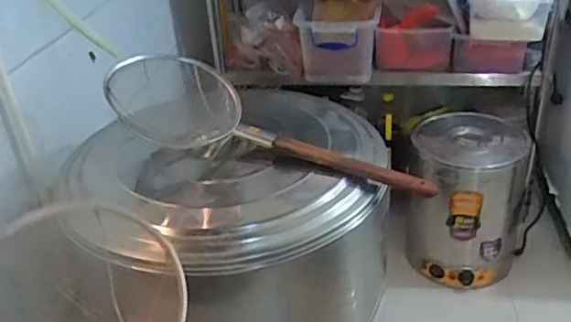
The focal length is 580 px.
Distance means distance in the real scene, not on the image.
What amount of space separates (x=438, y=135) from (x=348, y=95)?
1.172 ft

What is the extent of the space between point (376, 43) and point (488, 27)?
0.343 meters

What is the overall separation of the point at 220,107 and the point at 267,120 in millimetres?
127

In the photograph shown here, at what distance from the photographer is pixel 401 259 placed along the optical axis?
1.811 metres

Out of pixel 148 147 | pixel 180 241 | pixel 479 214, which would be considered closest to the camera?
pixel 180 241

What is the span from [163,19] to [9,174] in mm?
866

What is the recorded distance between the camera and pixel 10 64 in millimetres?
1061

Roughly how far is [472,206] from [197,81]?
3.110 feet

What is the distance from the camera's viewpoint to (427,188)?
3.076 feet

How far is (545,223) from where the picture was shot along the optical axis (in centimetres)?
196.0

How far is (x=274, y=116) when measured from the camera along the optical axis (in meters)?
1.247

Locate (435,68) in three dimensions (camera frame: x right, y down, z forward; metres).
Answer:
(0.471, -0.292, 1.840)

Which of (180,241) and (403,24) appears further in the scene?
(403,24)

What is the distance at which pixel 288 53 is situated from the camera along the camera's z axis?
190.9 cm

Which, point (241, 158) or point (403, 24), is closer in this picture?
point (241, 158)

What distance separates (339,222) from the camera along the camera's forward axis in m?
0.933

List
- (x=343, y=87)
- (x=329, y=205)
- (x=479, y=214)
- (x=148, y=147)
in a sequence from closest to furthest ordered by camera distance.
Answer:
(x=329, y=205) → (x=148, y=147) → (x=479, y=214) → (x=343, y=87)

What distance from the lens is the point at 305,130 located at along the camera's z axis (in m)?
1.257

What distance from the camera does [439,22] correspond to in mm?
1783

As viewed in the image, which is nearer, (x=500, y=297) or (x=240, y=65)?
(x=500, y=297)

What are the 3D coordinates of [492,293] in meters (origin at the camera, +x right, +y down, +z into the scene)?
(0.639, 0.407, 1.801)

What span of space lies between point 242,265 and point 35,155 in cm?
56.3

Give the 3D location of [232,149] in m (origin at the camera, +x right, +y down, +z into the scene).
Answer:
(-0.097, -0.021, 1.082)
